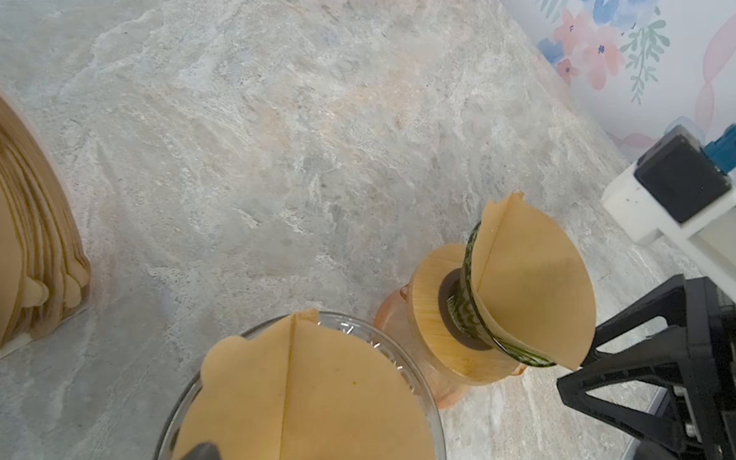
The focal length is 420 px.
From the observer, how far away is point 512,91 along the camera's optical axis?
0.631 meters

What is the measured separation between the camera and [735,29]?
1.745 feet

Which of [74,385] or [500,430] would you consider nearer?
[74,385]

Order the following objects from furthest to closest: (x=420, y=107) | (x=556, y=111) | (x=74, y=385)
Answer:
(x=556, y=111)
(x=420, y=107)
(x=74, y=385)

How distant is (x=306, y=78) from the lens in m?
0.496

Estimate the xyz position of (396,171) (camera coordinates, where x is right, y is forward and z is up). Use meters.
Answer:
(0.036, 0.479, 0.061)

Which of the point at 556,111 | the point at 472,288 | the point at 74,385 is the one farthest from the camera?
the point at 556,111

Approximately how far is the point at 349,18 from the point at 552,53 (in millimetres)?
424

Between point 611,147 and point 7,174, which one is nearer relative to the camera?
point 7,174

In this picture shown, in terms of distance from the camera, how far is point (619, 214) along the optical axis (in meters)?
0.179

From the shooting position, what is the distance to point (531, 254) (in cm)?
26.5

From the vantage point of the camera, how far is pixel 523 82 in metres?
0.651

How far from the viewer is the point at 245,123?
44.1 cm

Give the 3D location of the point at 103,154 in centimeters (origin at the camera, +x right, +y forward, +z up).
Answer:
(-21.2, 38.3, 5.9)

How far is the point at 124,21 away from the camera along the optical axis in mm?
449

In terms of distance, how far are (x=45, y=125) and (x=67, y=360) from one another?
181 mm

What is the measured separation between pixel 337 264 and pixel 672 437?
284 millimetres

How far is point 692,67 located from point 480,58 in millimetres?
335

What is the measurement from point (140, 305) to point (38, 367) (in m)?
0.062

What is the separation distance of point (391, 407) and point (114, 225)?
0.908ft

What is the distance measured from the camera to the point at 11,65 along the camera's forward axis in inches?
15.48

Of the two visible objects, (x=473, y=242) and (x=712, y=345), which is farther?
(x=473, y=242)

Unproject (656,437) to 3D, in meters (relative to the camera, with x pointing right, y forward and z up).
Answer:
(0.147, 0.197, -0.099)
